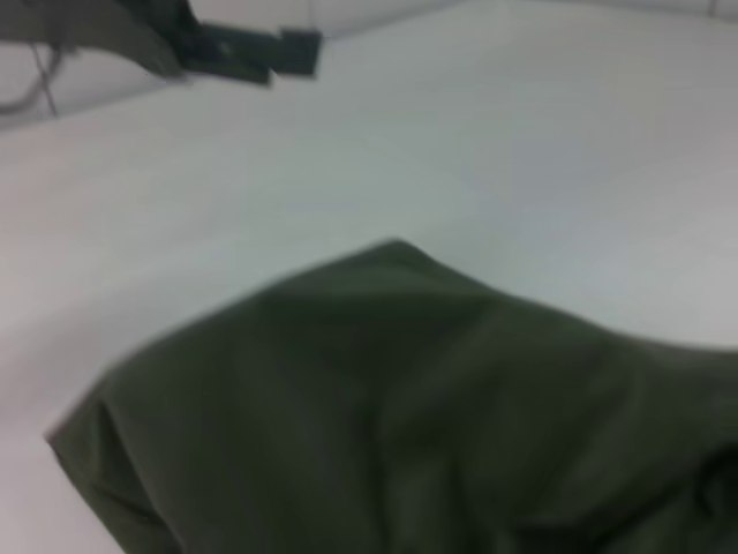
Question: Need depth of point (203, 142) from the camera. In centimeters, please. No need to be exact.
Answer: 72

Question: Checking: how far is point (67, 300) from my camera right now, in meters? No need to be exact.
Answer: 0.46

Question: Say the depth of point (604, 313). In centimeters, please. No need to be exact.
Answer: 40

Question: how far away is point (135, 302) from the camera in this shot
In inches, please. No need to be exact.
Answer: 18

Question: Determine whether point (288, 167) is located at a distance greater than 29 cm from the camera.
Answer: Yes

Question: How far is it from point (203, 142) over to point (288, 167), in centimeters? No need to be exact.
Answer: 13

